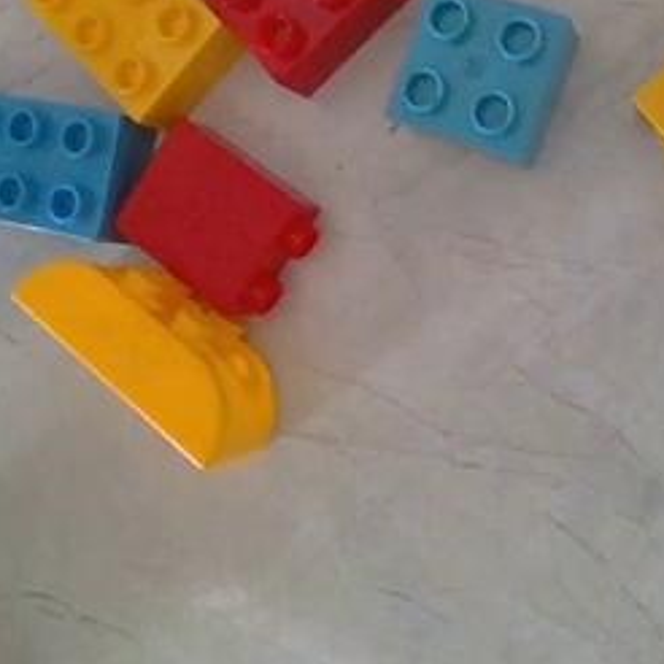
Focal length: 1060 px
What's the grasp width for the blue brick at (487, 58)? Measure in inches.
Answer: about 1.3 inches
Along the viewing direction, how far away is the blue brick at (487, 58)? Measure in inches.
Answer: about 8.8 inches
